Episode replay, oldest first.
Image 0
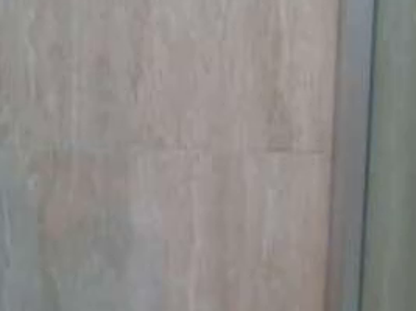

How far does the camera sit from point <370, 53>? 0.611 metres
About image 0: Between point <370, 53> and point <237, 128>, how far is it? 0.171 metres
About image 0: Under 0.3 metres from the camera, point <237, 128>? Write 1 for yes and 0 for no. 0
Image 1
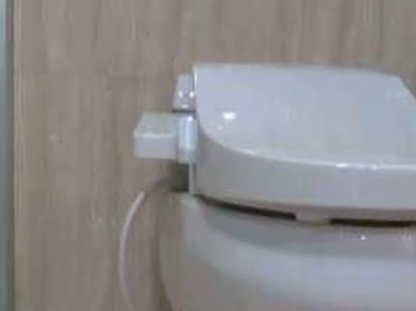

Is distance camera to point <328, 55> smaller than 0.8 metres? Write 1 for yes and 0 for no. 0
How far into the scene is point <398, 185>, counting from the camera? 0.513 metres
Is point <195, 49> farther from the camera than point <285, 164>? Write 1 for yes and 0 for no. 1
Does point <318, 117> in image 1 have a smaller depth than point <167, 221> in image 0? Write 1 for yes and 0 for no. 0
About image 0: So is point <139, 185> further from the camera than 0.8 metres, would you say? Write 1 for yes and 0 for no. 0
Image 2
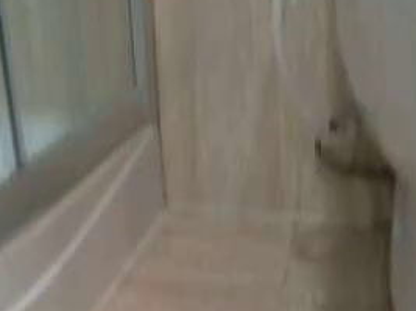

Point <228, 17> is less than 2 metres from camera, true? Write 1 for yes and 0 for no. 1
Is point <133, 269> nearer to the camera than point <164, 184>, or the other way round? Point <133, 269>
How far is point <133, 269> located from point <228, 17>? 0.380 metres
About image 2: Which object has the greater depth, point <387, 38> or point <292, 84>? Point <292, 84>
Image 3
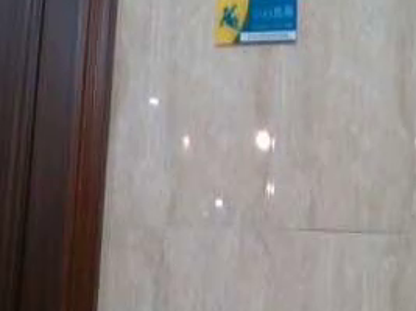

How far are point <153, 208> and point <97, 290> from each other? 0.120 metres
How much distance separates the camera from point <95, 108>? 0.774 metres
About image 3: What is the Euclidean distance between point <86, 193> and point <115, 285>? 0.111 metres
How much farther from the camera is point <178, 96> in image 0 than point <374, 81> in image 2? 0.116 metres
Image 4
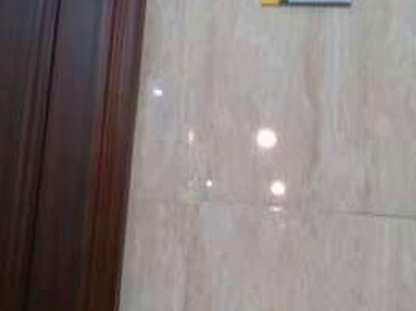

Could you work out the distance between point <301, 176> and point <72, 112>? 0.385 metres
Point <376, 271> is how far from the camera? 0.607 metres
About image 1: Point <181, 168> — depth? 0.980 metres
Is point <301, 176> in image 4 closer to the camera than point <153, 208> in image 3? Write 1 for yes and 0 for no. 1
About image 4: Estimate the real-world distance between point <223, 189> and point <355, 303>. 0.197 metres
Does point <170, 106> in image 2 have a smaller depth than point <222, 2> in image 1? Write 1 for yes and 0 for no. 1
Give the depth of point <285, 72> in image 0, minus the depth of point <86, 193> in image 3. -0.123 metres
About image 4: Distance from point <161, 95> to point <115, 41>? 0.082 metres
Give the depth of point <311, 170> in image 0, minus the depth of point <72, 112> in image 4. -0.182 metres
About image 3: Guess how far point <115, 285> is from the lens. 0.736 metres
